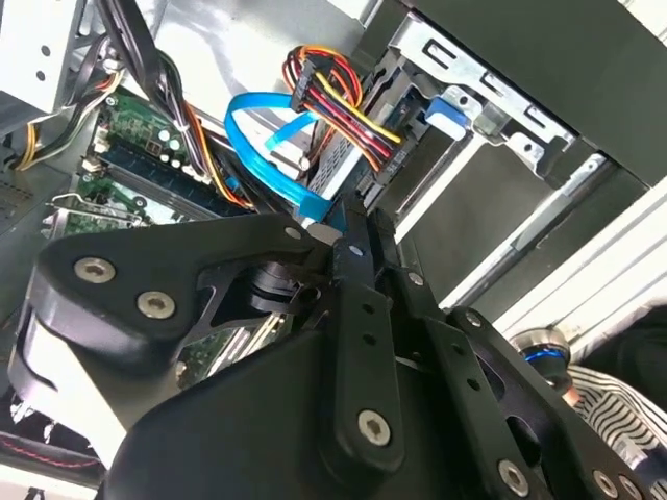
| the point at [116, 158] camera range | 11.8 inches. |
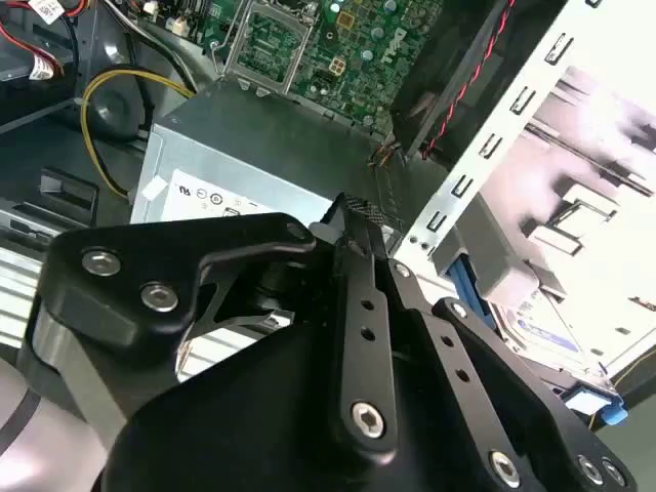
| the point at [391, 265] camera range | 5.0 inches. |
